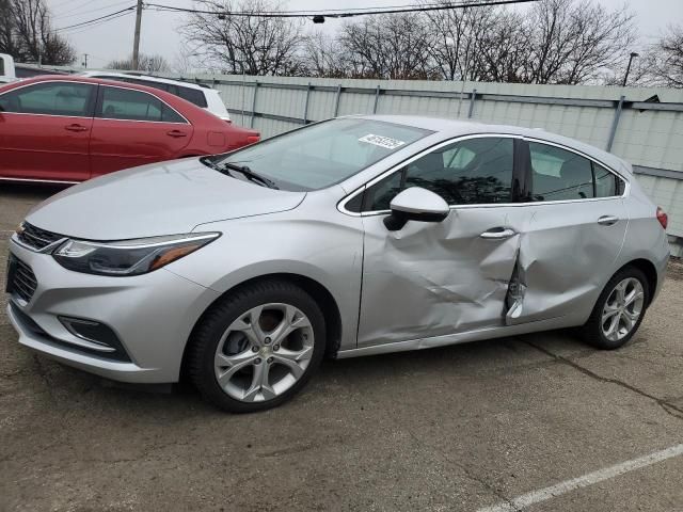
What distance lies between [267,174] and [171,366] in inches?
50.1

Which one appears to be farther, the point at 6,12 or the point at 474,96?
the point at 6,12

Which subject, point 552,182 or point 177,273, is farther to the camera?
point 552,182

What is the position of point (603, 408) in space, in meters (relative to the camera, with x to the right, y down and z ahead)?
(1.57, 0.91, 3.46)

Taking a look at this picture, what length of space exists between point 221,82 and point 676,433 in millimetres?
18297

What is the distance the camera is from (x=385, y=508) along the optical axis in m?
2.33

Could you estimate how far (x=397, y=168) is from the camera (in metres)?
3.14

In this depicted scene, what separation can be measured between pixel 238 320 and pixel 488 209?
165cm

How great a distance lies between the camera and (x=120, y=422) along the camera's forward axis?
2.69m

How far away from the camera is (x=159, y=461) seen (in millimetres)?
2447

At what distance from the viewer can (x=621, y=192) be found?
166 inches

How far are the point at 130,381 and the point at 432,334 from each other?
5.48ft

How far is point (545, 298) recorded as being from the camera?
3.77 meters

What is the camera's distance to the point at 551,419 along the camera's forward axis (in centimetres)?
323

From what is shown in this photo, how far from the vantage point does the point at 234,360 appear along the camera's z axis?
2.71 m

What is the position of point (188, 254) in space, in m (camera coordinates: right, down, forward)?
(-0.67, -0.01, 2.52)

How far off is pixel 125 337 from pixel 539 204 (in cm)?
259

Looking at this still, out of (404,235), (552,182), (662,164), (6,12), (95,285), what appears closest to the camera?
(95,285)

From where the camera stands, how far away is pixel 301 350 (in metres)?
2.92

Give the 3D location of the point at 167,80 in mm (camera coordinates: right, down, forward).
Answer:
(-2804, -2821, 9242)

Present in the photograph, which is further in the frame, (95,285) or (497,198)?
(497,198)

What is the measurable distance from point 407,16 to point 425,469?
1492 inches

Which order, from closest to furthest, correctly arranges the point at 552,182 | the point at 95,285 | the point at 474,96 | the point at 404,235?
the point at 95,285 → the point at 404,235 → the point at 552,182 → the point at 474,96
